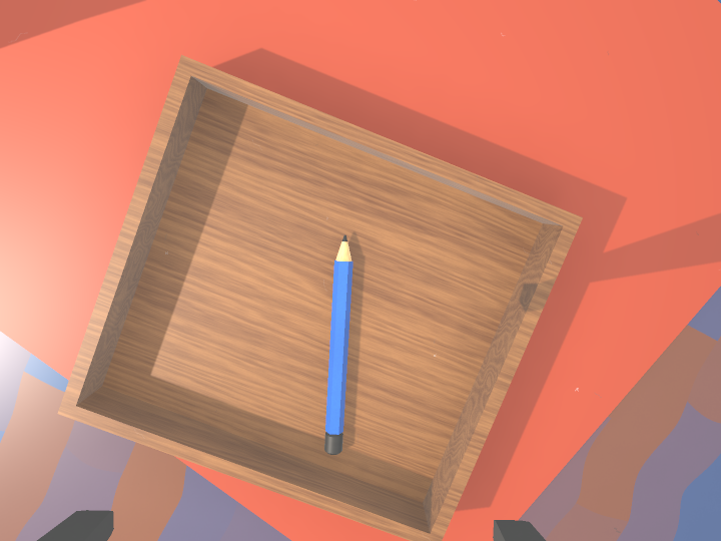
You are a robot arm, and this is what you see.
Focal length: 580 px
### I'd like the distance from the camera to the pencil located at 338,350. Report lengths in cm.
Around 23 cm.

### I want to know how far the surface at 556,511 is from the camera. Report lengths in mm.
Around 257 mm.

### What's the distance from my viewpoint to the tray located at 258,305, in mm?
Around 239 mm.

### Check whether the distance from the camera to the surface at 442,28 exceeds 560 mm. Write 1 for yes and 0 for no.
0

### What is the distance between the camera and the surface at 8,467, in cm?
Around 25 cm.

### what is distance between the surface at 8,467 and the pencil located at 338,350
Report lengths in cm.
Around 15 cm.

